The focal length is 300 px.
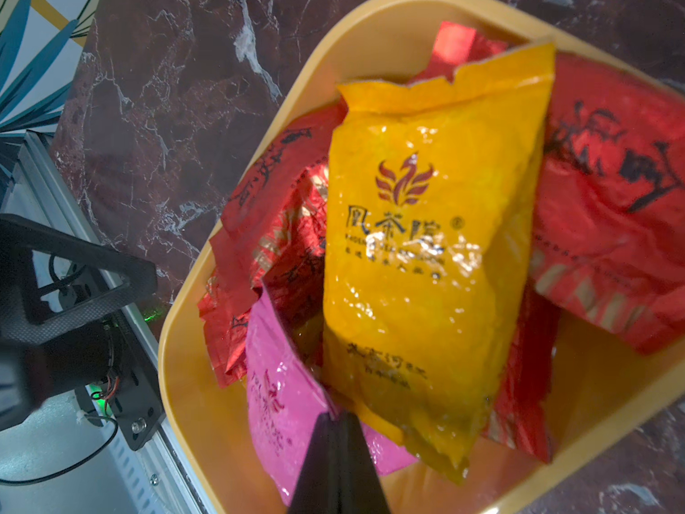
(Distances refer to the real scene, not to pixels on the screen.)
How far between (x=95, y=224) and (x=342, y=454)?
1.260ft

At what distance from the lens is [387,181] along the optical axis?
83 mm

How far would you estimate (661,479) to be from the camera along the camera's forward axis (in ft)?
0.451

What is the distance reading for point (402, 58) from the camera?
0.465 ft

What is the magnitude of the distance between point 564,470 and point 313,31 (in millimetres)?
249

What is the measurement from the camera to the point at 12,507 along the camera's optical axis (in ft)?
1.414

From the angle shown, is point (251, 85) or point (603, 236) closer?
point (603, 236)

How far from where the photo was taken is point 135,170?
297 millimetres

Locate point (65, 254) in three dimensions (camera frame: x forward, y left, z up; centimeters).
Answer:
(14.7, 13.8, 0.1)

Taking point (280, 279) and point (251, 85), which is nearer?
point (280, 279)

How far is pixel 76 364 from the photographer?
0.864 ft

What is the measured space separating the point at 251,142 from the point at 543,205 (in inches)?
8.06

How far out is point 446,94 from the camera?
77mm

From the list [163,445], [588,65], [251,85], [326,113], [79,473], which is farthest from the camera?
[79,473]

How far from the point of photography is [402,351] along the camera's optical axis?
0.289 ft

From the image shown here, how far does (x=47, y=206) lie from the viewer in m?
0.376

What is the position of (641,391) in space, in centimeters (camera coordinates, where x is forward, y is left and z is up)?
(8.9, -8.5, -3.5)

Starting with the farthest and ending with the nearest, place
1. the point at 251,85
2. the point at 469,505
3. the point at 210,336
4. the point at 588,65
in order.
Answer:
the point at 251,85
the point at 210,336
the point at 469,505
the point at 588,65

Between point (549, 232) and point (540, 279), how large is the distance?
1.3cm

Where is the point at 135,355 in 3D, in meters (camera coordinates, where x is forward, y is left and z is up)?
(0.287, 0.200, -0.088)

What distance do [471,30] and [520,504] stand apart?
142 millimetres

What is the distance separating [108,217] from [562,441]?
1.316ft

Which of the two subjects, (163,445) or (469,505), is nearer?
(469,505)
